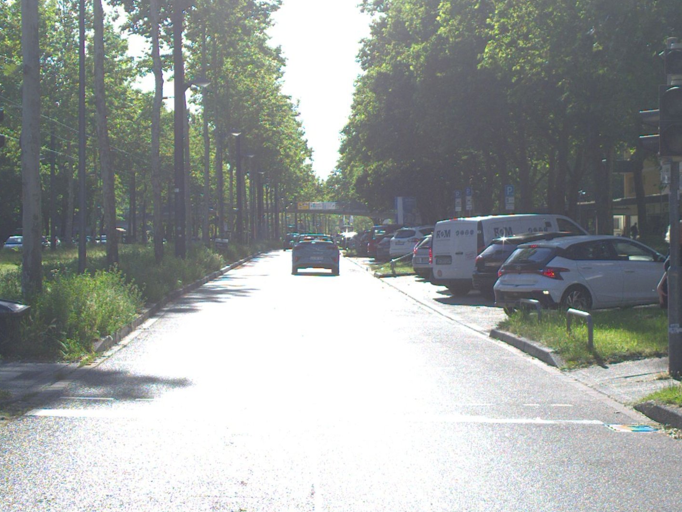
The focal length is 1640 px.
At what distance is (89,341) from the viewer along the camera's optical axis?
1984 cm

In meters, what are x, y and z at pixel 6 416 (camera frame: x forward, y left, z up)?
(13.16, 2.68, -1.28)

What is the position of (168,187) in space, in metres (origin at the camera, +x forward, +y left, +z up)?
(45.69, 4.80, 1.90)

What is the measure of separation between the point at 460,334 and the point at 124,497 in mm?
15927

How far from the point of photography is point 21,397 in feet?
47.4

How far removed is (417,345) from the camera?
73.5ft

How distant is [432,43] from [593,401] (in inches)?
2333

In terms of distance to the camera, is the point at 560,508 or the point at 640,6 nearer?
the point at 560,508

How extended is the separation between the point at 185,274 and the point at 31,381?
22483mm

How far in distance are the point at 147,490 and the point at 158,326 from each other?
1567 cm

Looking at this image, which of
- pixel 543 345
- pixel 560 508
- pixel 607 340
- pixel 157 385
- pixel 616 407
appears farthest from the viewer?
pixel 543 345

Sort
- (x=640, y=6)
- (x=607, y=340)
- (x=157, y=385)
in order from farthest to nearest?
(x=640, y=6), (x=607, y=340), (x=157, y=385)

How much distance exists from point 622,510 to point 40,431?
4.95 metres

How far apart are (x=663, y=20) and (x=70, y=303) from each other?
21.6m

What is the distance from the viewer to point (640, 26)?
119 feet

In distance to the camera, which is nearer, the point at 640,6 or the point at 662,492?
the point at 662,492

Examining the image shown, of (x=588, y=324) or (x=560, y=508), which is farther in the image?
(x=588, y=324)

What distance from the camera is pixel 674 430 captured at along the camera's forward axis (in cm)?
1334

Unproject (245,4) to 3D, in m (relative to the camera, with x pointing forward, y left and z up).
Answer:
(58.34, 3.41, 8.86)

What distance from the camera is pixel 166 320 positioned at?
1061 inches

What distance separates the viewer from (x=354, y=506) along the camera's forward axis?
9.25m

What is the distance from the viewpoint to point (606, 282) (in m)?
28.5

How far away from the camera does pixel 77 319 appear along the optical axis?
2013 centimetres
